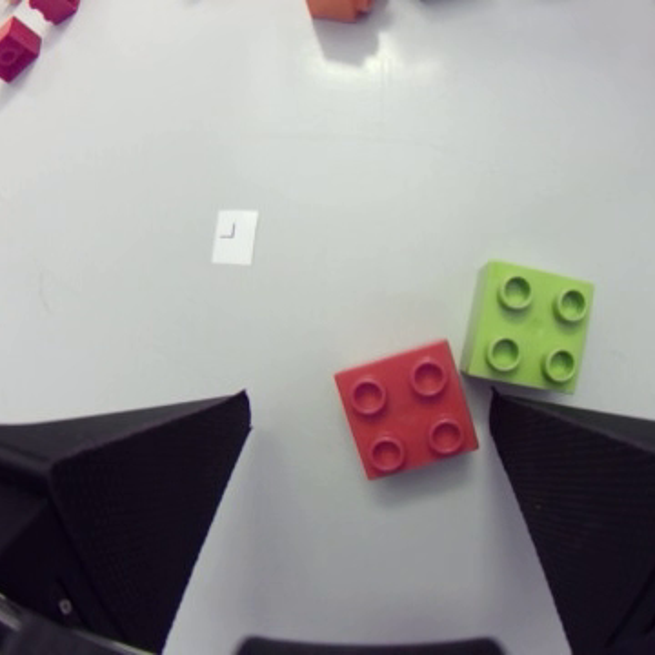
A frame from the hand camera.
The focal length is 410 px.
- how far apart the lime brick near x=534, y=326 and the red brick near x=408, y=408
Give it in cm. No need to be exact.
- 4 centimeters.
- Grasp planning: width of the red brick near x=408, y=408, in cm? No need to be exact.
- 3 centimeters.
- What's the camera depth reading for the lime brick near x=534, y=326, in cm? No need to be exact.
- 10 centimeters.
